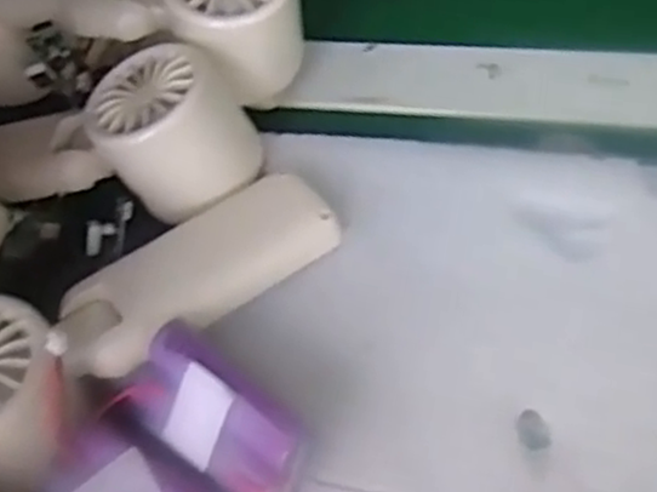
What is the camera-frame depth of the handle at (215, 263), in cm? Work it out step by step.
Opposite edges: (65, 358), (326, 202)
Physical size across the view ~ 11.3 cm
Size in pixels = sqrt((326 - 65)**2 + (358 - 202)**2) = 304 px
Focal length ~ 900 px
Depth = focal length * physical size / size in pixels = 900 * 11.3 / 304 = 33.5 cm
